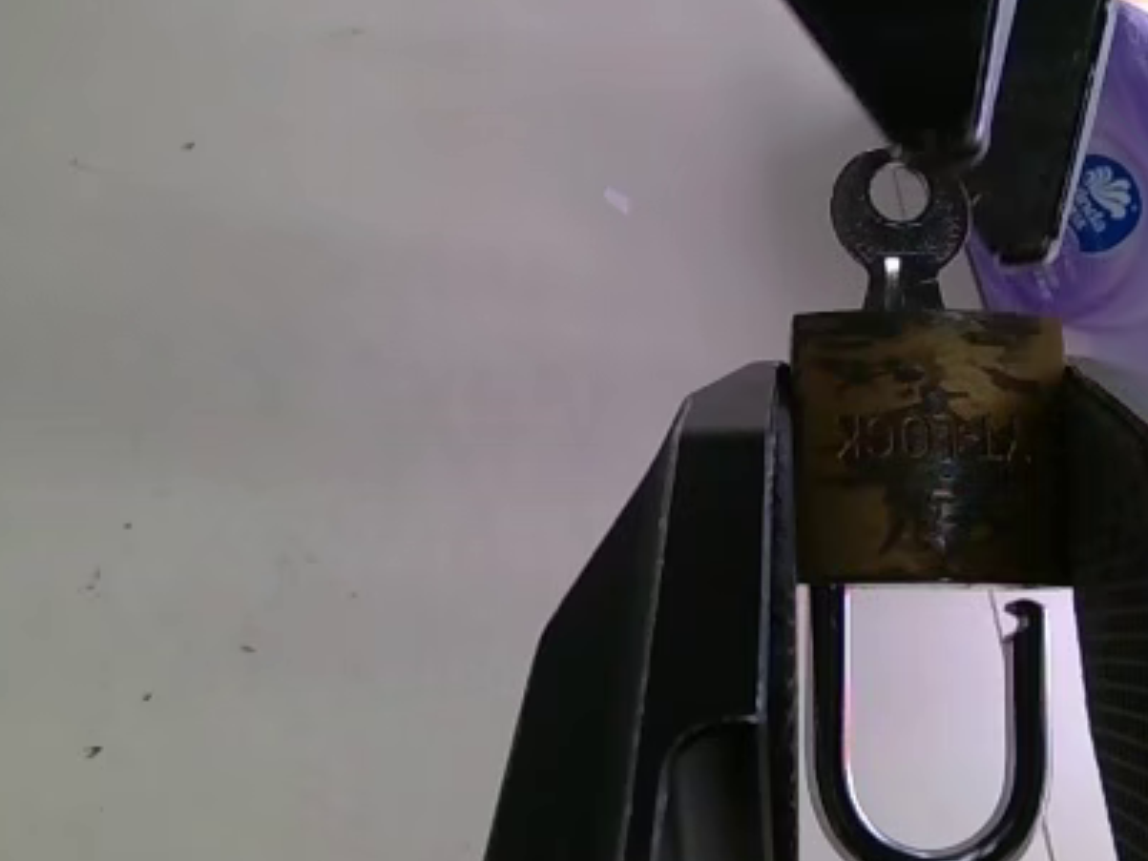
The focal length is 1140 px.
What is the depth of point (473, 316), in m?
0.211
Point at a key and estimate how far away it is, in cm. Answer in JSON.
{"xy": [891, 230], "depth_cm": 11.0}
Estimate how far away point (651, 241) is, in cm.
25.1
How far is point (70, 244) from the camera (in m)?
0.167
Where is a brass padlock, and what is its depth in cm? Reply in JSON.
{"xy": [926, 481], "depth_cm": 9.4}
